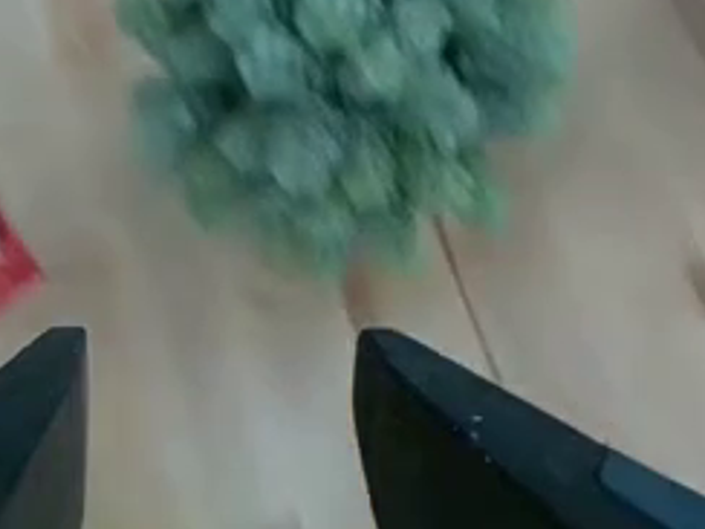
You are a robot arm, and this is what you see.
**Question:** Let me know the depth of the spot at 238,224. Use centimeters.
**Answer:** Close to 31.0 cm.

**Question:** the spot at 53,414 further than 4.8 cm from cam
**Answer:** Yes

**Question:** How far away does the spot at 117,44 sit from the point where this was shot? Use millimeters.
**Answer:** 417 mm from the camera.

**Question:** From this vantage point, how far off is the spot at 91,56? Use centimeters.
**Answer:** Close to 41.6 cm.

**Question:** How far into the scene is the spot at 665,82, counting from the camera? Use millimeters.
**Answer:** 397 mm.

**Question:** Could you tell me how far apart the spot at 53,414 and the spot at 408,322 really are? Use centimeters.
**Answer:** The distance is about 30.7 cm.

